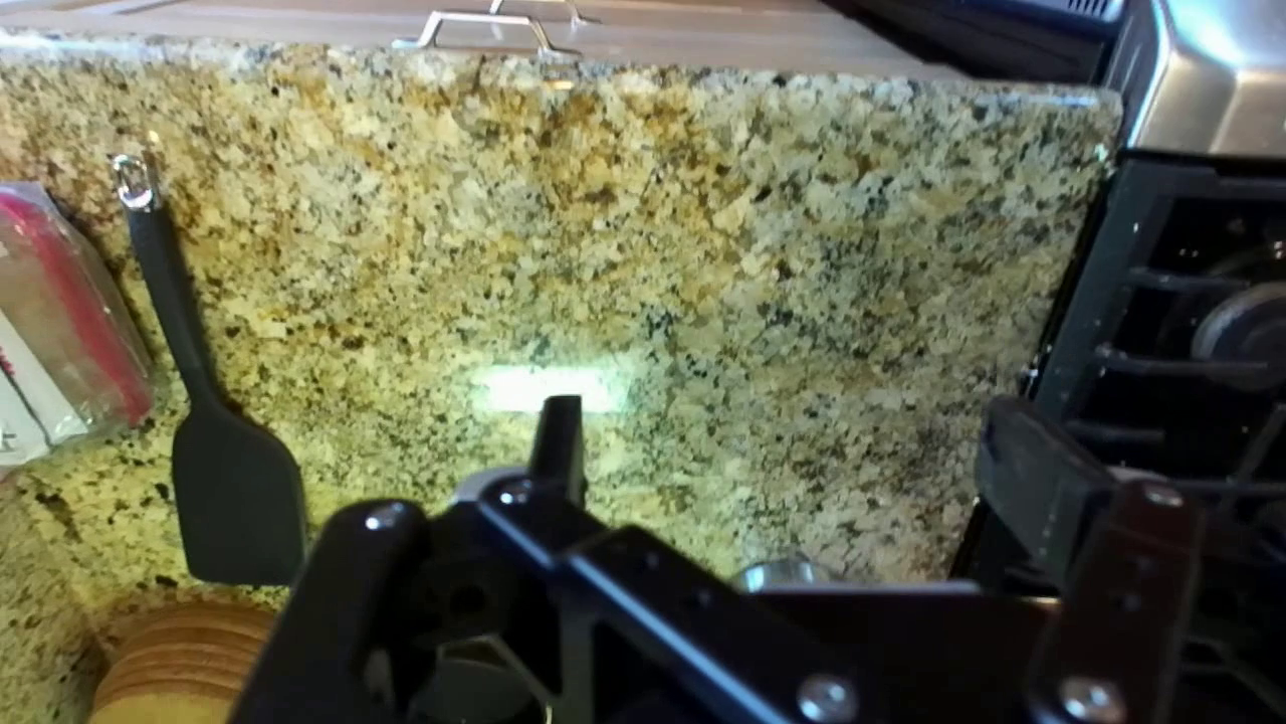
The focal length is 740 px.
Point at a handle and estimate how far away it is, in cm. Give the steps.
Pixel: (154, 239)
Opposite edges: (126, 154), (205, 400)
Apparent size = √((205 − 126)² + (400 − 154)²) = 258 px
Actual size ≈ 16.6 cm
Distance from the camera = focal length × actual size ÷ apparent size = 740 × 16.6 ÷ 258 = 47.6 cm
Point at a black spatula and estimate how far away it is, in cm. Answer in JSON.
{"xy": [238, 494], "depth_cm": 55.8}
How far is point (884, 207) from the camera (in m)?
0.457
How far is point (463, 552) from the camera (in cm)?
11.1
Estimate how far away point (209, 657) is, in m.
0.595
